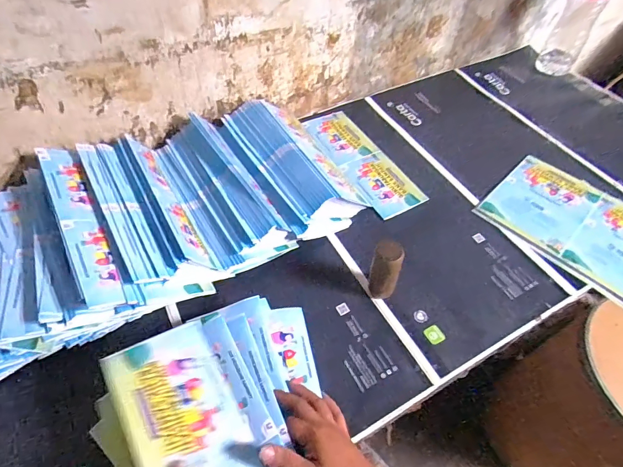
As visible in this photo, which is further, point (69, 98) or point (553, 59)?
point (553, 59)

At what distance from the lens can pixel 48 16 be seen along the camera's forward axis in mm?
523

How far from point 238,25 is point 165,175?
11.67 inches

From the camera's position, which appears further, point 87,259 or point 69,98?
point 69,98

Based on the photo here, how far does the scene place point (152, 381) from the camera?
411 mm

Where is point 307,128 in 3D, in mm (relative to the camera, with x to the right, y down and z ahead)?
(-9, -232, 830)

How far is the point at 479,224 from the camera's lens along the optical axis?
0.671m

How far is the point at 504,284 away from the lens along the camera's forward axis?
0.601 m

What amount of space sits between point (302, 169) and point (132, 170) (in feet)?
0.936

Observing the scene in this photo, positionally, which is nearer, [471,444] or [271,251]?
[271,251]

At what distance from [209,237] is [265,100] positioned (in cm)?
34.9

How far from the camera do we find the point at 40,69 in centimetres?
56.1

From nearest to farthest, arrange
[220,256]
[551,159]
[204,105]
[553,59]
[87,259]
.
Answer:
[87,259]
[220,256]
[204,105]
[551,159]
[553,59]

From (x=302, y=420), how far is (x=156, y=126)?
58.1 centimetres

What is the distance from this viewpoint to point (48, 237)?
55.3 centimetres

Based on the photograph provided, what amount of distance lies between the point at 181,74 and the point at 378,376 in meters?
0.601

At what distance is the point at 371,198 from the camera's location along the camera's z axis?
2.320ft

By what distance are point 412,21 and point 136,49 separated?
0.596 m

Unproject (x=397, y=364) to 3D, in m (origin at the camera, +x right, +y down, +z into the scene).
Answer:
(0.119, 0.182, 0.523)

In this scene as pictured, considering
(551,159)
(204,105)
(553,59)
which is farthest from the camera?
(553,59)

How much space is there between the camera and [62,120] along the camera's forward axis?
63.1 cm

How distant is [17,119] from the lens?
0.593 m

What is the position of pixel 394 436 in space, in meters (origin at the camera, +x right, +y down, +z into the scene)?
(0.260, 0.637, 1.179)
